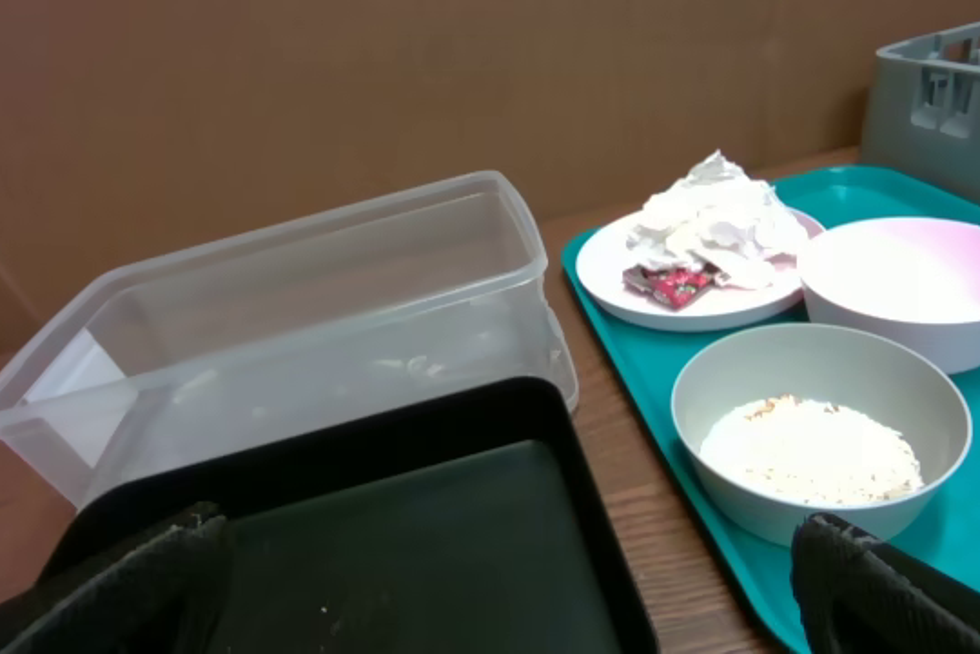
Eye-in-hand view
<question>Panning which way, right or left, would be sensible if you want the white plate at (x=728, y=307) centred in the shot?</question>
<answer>right</answer>
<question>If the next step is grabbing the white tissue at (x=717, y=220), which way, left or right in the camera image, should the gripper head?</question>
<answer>right</answer>
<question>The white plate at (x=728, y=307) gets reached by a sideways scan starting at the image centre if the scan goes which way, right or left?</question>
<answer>right</answer>
